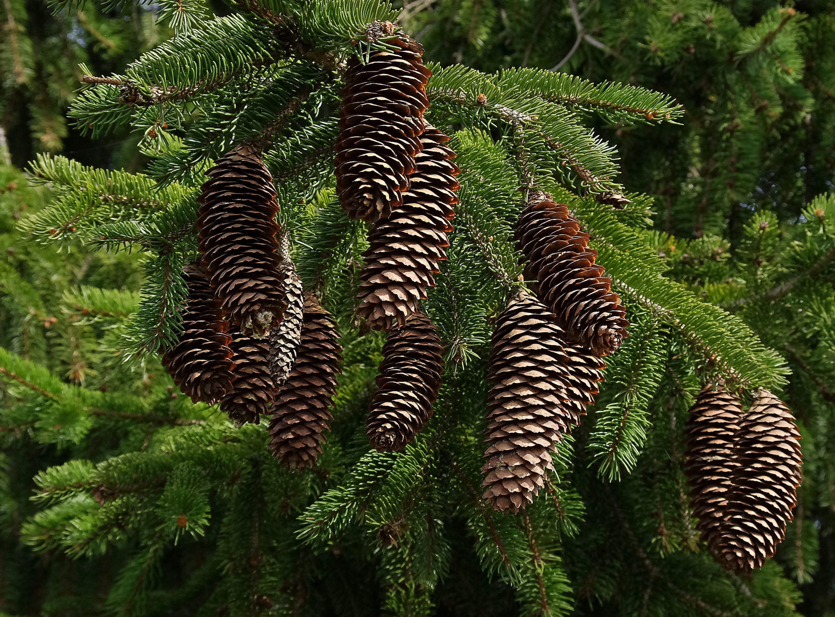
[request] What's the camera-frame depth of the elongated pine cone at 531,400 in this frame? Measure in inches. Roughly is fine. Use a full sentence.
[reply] The elongated pine cone at 531,400 lies at roughly 19 in from the camera.
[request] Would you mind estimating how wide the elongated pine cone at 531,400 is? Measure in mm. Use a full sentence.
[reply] The real-world width of the elongated pine cone at 531,400 is close to 54 mm.
